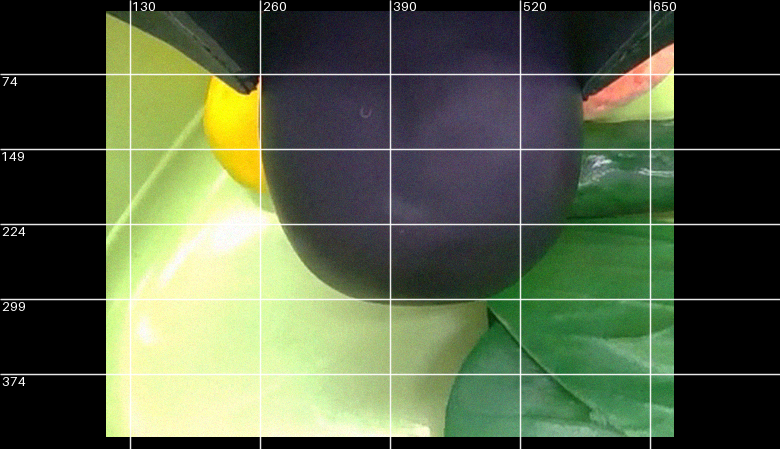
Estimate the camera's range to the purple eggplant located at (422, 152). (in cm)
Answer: 10.7 centimetres
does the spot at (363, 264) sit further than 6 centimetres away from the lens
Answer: yes
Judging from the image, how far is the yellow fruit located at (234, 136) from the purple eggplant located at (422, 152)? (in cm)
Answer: 8.8 centimetres
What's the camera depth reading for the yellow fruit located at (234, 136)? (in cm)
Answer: 17.9 centimetres
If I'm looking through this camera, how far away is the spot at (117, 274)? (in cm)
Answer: 20.0 centimetres
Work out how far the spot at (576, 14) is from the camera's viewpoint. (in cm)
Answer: 13.3 centimetres
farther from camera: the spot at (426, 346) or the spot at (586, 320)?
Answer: the spot at (426, 346)
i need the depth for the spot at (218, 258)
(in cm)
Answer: 20.5 centimetres
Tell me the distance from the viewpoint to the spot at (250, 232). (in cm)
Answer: 20.7 centimetres
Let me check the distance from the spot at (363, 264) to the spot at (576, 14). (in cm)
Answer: 7.1 centimetres
